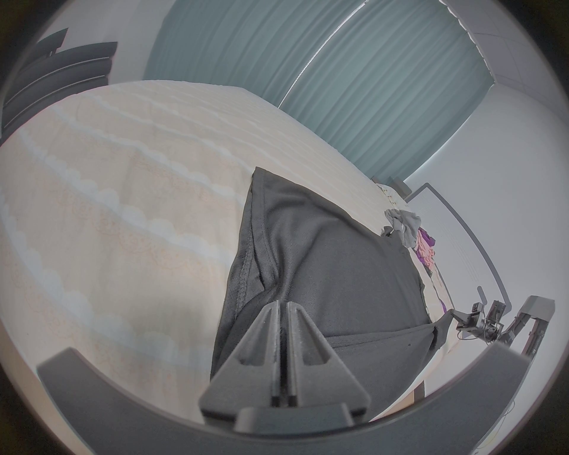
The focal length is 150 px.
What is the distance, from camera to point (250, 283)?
12.1 cm

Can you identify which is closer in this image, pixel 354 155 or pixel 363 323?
pixel 363 323

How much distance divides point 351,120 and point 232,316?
5.878 ft

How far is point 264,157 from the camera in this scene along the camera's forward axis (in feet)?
0.911

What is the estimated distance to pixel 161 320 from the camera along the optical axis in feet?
0.229

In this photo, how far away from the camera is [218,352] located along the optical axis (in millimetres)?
79

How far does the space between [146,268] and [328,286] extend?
0.166 meters

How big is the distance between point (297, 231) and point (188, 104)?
14.92 inches

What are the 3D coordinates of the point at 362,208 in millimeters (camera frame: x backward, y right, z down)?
(-469, 259, -65)

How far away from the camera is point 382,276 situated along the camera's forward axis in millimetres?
245

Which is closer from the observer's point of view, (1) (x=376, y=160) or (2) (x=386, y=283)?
(2) (x=386, y=283)

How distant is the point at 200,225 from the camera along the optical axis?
0.414 feet

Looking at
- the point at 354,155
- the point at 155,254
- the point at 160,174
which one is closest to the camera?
the point at 155,254

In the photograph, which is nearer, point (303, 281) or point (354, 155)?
point (303, 281)

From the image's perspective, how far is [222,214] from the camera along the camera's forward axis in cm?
14.9

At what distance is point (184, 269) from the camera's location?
9.8 centimetres

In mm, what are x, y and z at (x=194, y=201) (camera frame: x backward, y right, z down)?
(-136, -87, -26)

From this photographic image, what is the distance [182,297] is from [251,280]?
0.055 m

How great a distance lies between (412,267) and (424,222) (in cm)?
129.2

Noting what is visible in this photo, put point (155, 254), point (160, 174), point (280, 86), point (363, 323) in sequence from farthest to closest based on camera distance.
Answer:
point (280, 86) > point (363, 323) > point (160, 174) > point (155, 254)

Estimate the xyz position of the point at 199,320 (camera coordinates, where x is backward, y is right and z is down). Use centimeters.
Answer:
(-8.4, -5.6, 6.1)

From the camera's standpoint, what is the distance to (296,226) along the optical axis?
190 millimetres

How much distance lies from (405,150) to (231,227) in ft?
7.035
